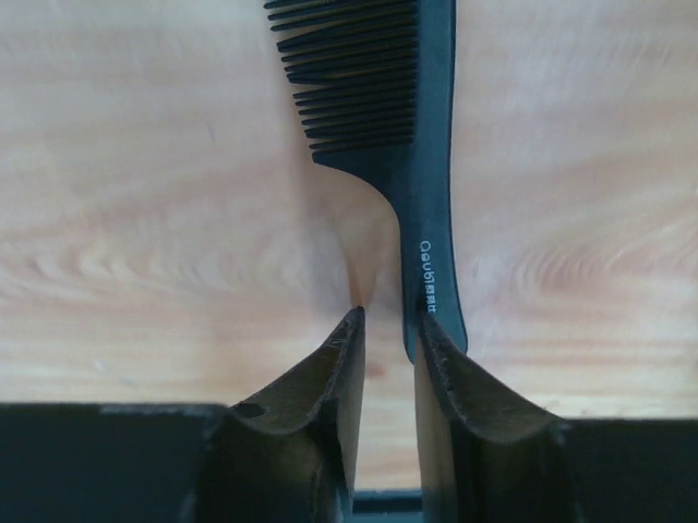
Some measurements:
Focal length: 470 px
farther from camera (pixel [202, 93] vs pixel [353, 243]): Pixel [353, 243]
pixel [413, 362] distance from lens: 16.5 cm
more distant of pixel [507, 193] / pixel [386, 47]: Pixel [507, 193]
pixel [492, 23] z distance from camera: 9.1 cm
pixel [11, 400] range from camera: 19.7 cm
